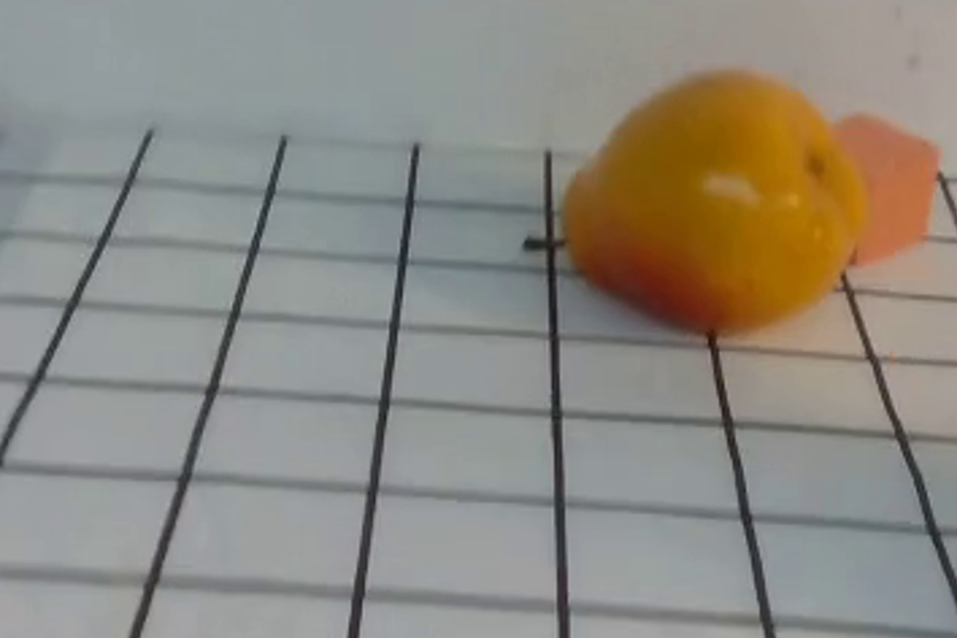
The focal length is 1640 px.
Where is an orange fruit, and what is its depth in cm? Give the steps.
Pixel: (712, 201)
Edge pixels: (633, 306), (815, 106)
Span in the image = √((815 - 633)² + (306 - 106)²) = 270 px
Actual span ≈ 8.2 cm
Depth = focal length × actual span / span in the image = 1640 × 8.2 / 270 = 49.8 cm
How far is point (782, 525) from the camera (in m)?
0.42
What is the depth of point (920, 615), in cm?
39.5
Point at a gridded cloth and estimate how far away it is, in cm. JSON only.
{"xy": [312, 514], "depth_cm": 41.2}
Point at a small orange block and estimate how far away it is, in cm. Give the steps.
Pixel: (885, 182)
Edge pixels: (884, 121), (902, 249)
Span in the image = √((902 - 884)² + (249 - 121)²) = 129 px
Actual span ≈ 4.4 cm
Depth = focal length × actual span / span in the image = 1640 × 4.4 / 129 = 55.9 cm
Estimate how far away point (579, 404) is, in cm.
46.5
